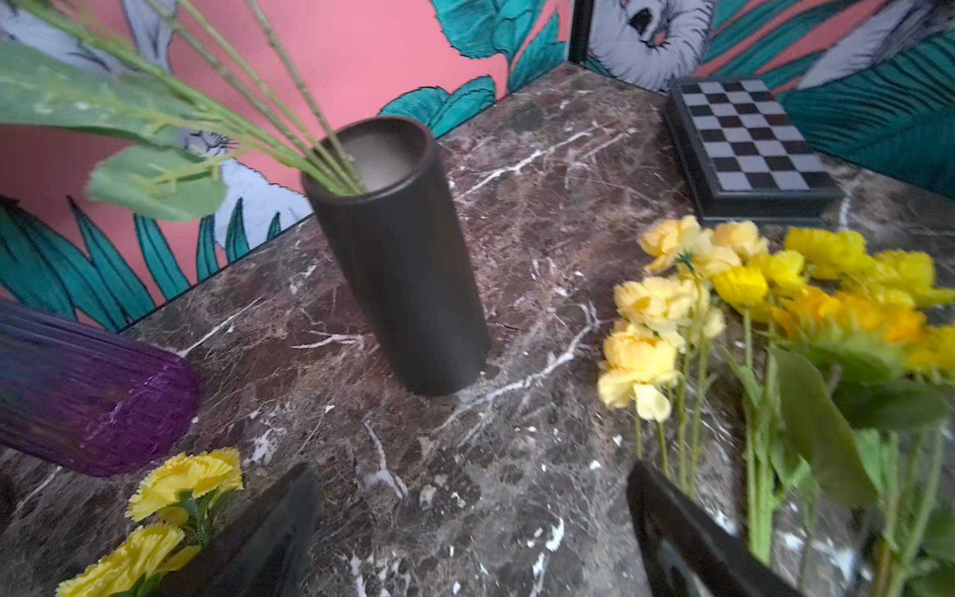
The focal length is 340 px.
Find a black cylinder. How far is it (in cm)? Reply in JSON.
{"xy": [403, 269], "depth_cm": 18.7}
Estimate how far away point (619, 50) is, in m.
0.647
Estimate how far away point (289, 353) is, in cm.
36.0
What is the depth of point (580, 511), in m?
0.256
